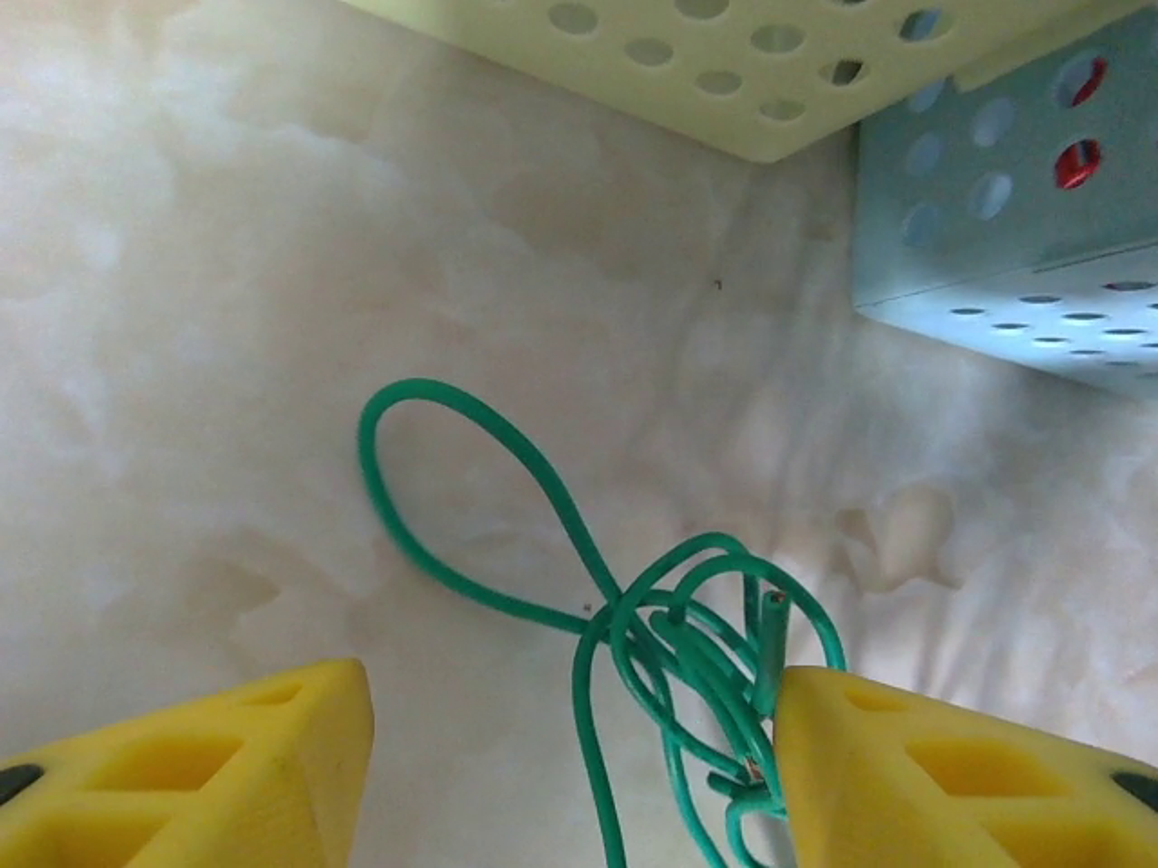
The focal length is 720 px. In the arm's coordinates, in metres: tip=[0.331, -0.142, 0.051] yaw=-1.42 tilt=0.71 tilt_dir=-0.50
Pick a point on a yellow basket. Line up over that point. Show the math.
Yellow basket: at (749, 76)
Where the gripper would land: (475, 647)
Offset right in the picture ≈ 0.037 m
Offset up in the picture ≈ 0.101 m
Picture right, in the arm's axes = (cos(yaw), sin(yaw)) = (cos(-1.42), sin(-1.42)) = (0.150, -0.989)
Picture up, in the arm's axes = (-sin(yaw), cos(yaw)) = (0.989, 0.150)
Move = offset right * picture right + offset up * picture up = 0.037 * (0.150, -0.989) + 0.101 * (0.989, 0.150) = (0.105, -0.021) m
Target = tip + move = (0.331, -0.142) + (0.105, -0.021) = (0.436, -0.163) m
Length of the move = sqrt(0.105^2 + (-0.021)^2) = 0.107 m
Already lined up (within 0.02 m)? 0.107 >= 0.02, so no
